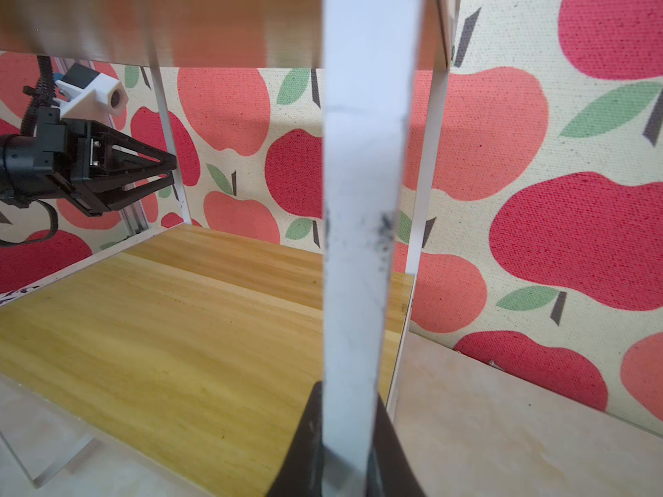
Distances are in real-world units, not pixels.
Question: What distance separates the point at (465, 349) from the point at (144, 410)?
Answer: 39.7 centimetres

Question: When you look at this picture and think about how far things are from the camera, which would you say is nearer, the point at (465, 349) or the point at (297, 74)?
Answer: the point at (297, 74)

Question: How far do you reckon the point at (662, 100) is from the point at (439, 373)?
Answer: 33.9 centimetres

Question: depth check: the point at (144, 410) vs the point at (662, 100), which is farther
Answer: the point at (662, 100)

